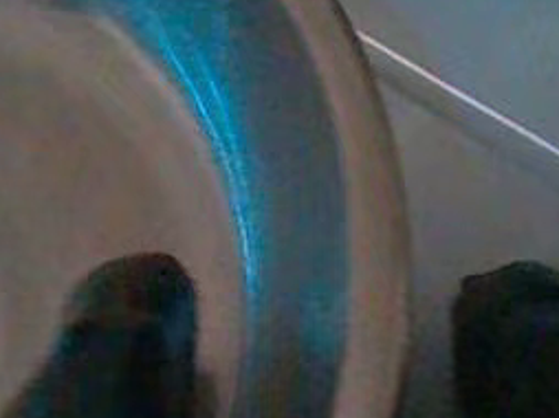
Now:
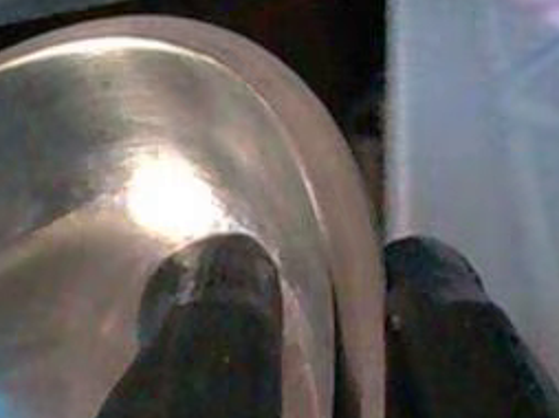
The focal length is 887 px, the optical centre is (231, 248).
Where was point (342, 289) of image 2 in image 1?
moved
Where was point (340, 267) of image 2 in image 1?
moved
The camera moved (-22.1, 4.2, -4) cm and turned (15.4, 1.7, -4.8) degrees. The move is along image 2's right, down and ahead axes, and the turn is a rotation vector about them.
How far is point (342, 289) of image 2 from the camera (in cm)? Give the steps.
Match in image 1: it moved, so can't triangulate
Depth ≈ 8.5 cm
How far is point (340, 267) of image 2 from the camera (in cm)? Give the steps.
Match in image 1: it moved, so can't triangulate
Depth ≈ 8.7 cm
